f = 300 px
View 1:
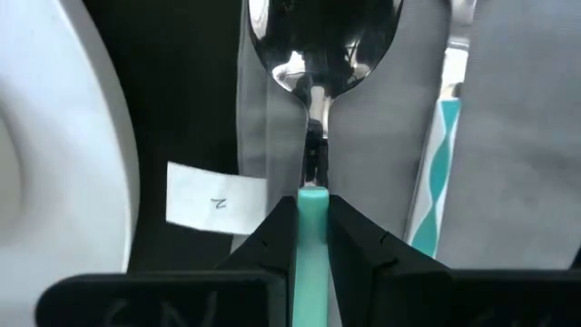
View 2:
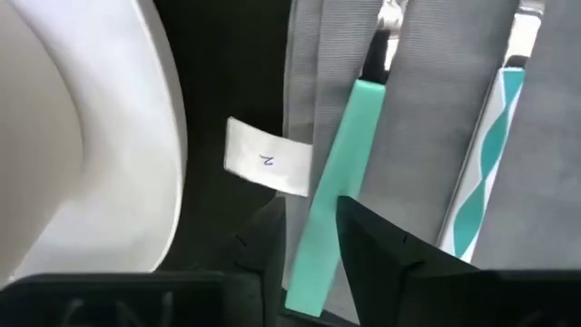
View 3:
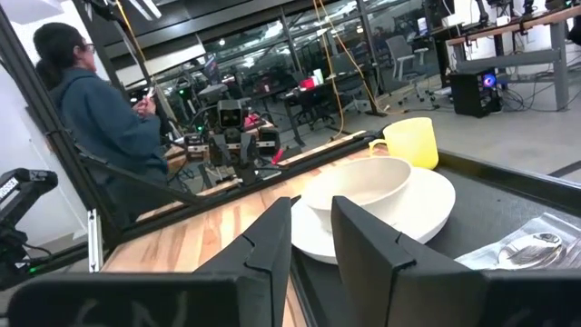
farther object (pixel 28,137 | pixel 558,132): Pixel 28,137.
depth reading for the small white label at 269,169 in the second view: 4.7 inches.
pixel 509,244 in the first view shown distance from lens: 4.5 inches.
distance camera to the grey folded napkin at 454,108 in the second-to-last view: 4.1 inches.
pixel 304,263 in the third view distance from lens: 16.4 inches.
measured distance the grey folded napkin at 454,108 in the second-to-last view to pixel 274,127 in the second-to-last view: 2.6 inches.
